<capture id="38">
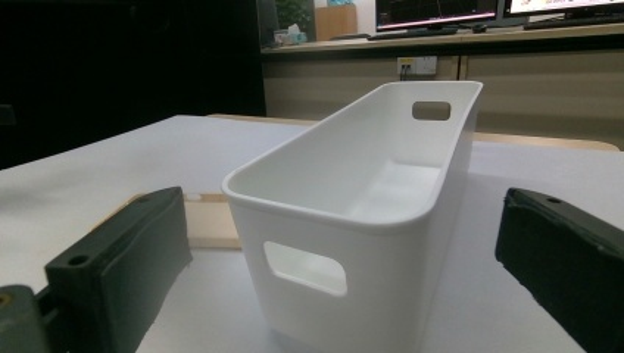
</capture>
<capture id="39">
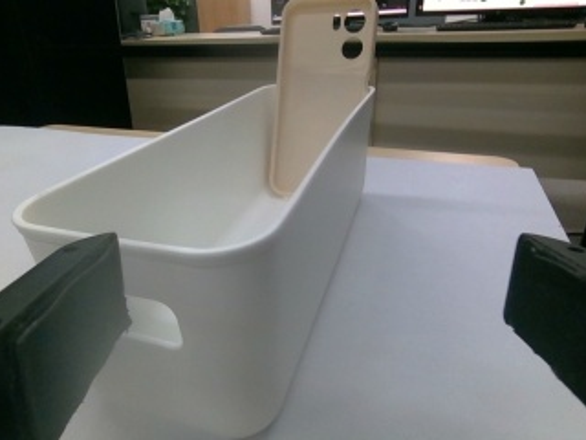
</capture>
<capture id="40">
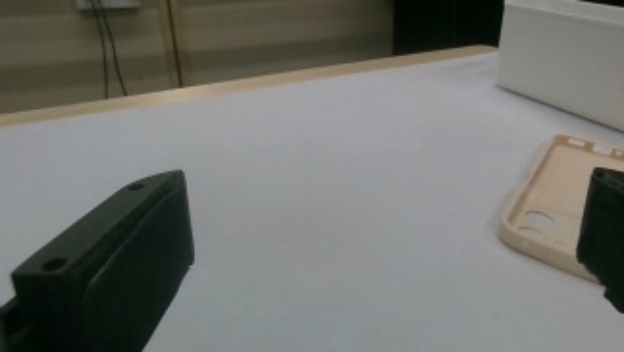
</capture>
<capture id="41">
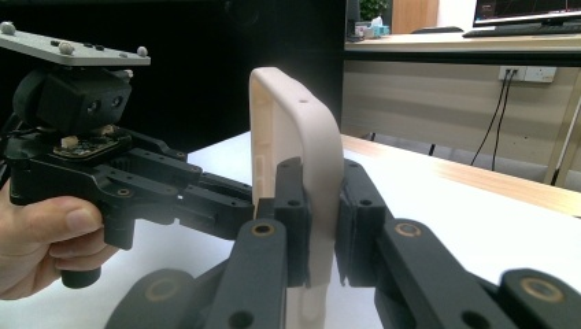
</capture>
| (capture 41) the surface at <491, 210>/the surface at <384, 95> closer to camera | the surface at <491, 210> |
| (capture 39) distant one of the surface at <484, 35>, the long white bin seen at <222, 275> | the surface at <484, 35> |
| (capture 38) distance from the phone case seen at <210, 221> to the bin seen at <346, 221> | 21.8 cm |
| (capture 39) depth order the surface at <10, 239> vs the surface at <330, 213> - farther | the surface at <10, 239> |
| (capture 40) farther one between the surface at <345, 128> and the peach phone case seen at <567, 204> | the surface at <345, 128> |
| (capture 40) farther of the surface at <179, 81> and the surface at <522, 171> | the surface at <179, 81> |
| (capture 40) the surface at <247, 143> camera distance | 34.7 cm |
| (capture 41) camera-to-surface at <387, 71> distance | 153.7 cm |
